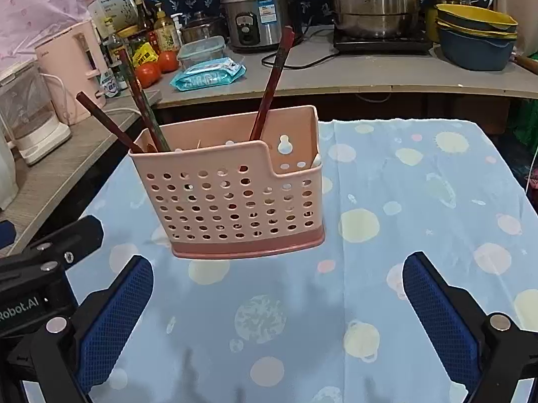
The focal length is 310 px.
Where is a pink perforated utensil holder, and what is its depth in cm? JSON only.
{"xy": [227, 195], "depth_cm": 30.0}
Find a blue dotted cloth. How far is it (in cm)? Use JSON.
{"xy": [297, 369], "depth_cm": 23.3}
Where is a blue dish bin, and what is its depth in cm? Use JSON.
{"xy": [475, 53], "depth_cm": 61.2}
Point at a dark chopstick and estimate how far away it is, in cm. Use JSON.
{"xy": [83, 98], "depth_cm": 23.2}
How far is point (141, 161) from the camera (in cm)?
27.5
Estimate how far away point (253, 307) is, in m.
0.29
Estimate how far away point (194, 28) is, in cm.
104.6
